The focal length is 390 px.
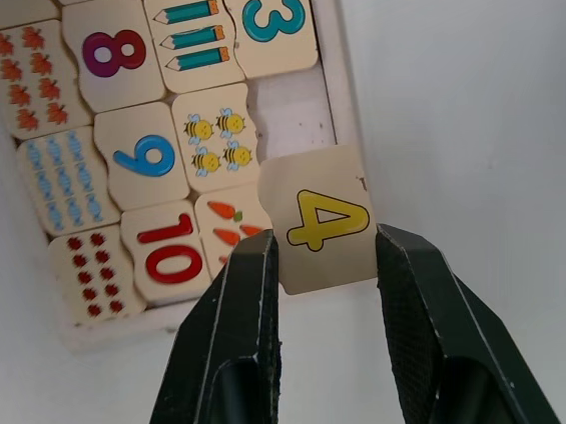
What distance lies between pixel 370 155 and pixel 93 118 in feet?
0.351

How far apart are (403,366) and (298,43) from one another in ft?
0.382

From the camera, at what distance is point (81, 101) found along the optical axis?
5.63 inches

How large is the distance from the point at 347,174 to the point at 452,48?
9.1cm

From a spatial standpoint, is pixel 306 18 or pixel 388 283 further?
pixel 306 18

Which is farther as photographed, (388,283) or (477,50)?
(477,50)

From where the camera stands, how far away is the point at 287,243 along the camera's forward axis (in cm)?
9.9

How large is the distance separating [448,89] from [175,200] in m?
0.117

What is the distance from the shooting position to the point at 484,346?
6.0 centimetres

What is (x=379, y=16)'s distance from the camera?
14.7cm

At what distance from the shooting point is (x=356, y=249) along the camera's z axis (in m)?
0.098

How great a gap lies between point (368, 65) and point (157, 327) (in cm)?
13.6

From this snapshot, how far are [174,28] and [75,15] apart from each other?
1.36 inches

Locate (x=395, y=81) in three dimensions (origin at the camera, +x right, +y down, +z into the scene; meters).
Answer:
(0.045, -0.052, 0.152)

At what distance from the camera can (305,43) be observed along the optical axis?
14.3 cm

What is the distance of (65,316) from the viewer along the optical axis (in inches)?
6.29

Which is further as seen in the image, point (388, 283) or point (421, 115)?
point (421, 115)

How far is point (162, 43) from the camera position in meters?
0.141

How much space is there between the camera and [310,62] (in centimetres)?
14.5

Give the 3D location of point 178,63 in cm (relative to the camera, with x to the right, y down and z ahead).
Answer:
(-3.8, -5.4, 14.2)

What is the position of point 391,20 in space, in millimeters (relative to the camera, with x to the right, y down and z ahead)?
(42, -74, 148)
